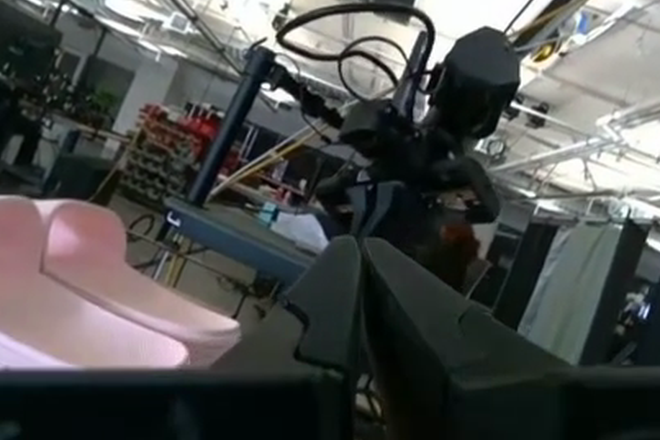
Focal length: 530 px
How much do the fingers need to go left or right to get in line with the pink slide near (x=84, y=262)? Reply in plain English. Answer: I need to move sideways to line up with the pink slide near (x=84, y=262), and the move is 16.4 centimetres to the left.
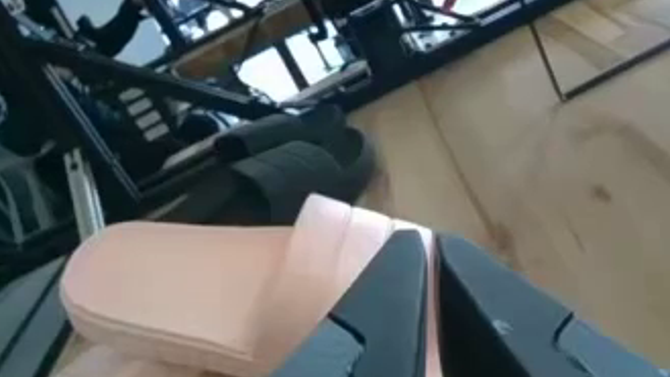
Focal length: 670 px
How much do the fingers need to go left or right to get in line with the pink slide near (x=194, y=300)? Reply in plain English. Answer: I need to move sideways to line up with the pink slide near (x=194, y=300), and the move is 11.3 centimetres to the left.
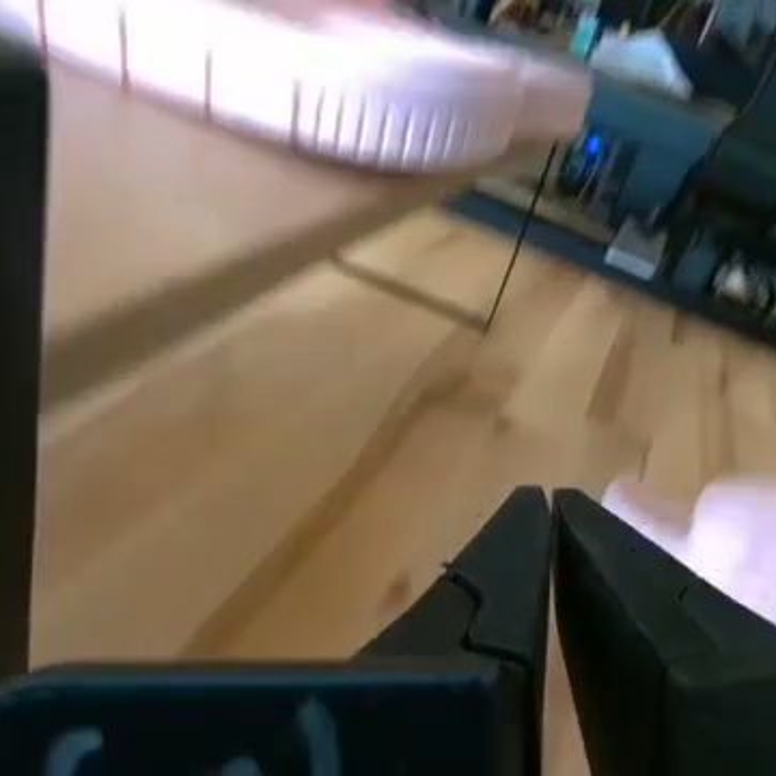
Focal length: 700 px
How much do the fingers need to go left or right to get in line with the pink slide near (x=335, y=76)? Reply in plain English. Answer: I need to move sideways to line up with the pink slide near (x=335, y=76), and the move is 4.6 centimetres to the left.
